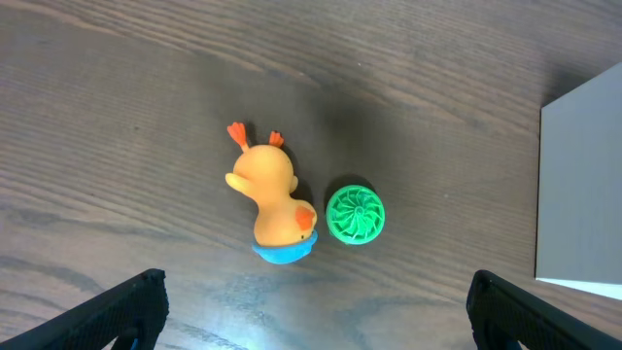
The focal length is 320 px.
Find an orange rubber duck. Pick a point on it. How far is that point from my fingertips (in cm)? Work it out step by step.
Where the fingertips would meet: pixel (310, 287), depth ~ 9.5 cm
Orange rubber duck: pixel (262, 178), depth ~ 25.6 cm
Ahead = object depth - fingertip depth = 25.6 - 9.5 = 16.1 cm
Right of the fingertips ~ -4.0 cm
Down from the fingertips ~ -3.2 cm
Total distance = sqrt(ahead**2 + right**2 + down**2) = sqrt(16.1**2 + (-4.0)**2 + (-3.2)**2) = 16.9 cm
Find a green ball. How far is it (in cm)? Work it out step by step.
Position in the image: (355, 209)
Opposite edges: (355, 185), (355, 244)
Apparent span = 244 - 185 = 59 px
Physical span ~ 5.2 cm
Depth = focal length * physical span / apparent span = 320 * 5.2 / 59 = 28.2 cm
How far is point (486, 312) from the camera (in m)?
0.089
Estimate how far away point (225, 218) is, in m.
0.289
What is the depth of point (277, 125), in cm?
31.7
